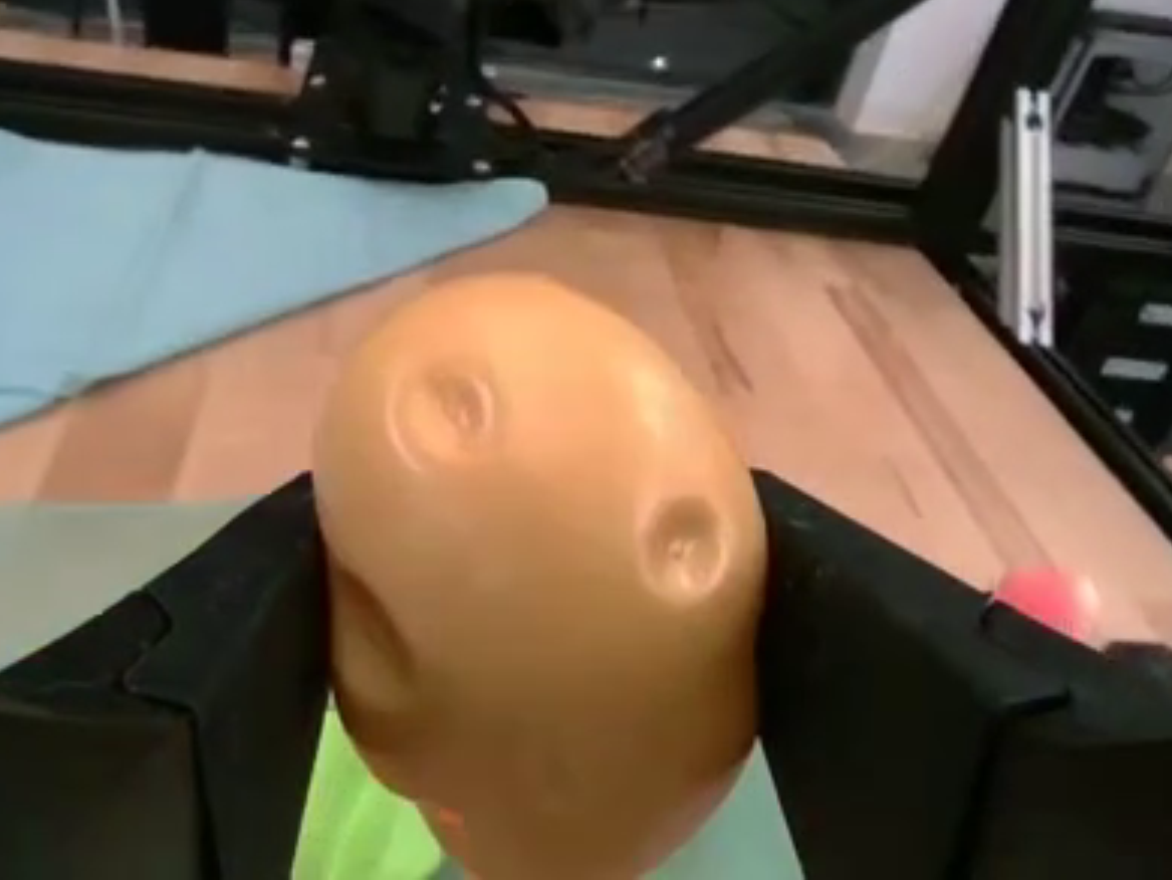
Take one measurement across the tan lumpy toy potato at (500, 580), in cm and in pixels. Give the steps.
Actual size ≈ 3.8 cm
Endpoints: (332, 597), (764, 556)
Size in the image = √((764 − 332)² + (597 − 556)²) = 434 px
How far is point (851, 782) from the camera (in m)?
0.076
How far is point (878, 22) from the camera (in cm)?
55.3
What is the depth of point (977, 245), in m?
0.610
